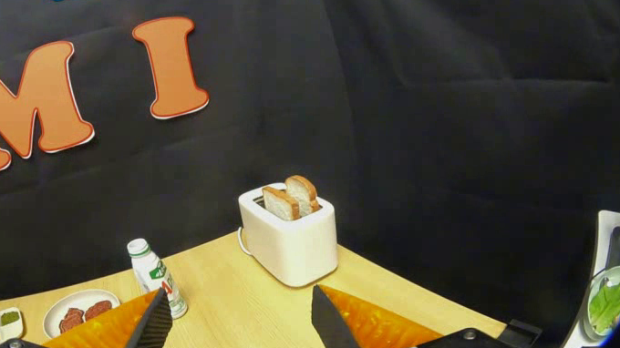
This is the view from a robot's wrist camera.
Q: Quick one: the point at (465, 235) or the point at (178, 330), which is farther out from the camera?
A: The point at (465, 235) is farther.
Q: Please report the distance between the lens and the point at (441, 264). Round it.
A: Depth: 81 cm.
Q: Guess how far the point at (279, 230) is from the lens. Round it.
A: Looks like 43 cm.
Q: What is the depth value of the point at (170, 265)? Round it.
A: Around 58 cm.
